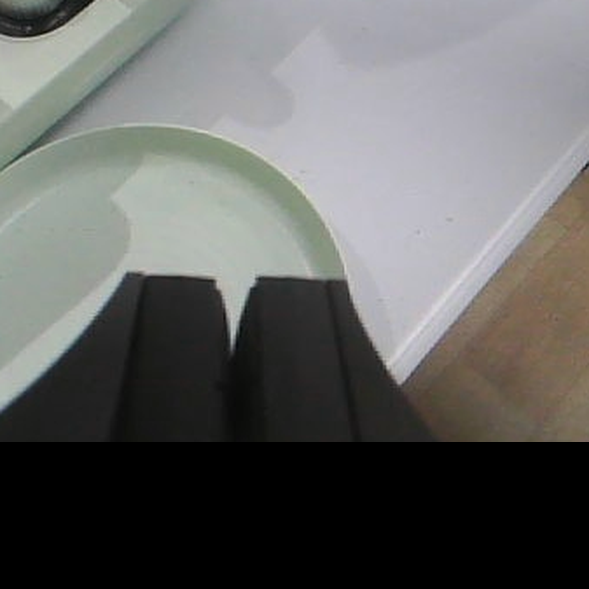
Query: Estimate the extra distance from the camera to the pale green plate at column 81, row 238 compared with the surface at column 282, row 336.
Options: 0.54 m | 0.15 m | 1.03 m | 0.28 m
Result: 0.28 m
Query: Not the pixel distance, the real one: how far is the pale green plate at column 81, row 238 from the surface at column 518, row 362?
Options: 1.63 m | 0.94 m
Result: 0.94 m
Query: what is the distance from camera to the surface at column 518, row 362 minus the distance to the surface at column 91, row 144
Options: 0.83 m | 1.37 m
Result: 0.83 m
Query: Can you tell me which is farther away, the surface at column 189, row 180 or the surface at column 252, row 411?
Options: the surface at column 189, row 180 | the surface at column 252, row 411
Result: the surface at column 189, row 180
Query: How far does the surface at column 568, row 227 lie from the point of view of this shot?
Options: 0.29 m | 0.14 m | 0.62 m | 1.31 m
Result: 1.31 m
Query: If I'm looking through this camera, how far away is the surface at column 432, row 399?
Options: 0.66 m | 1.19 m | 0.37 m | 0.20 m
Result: 1.19 m
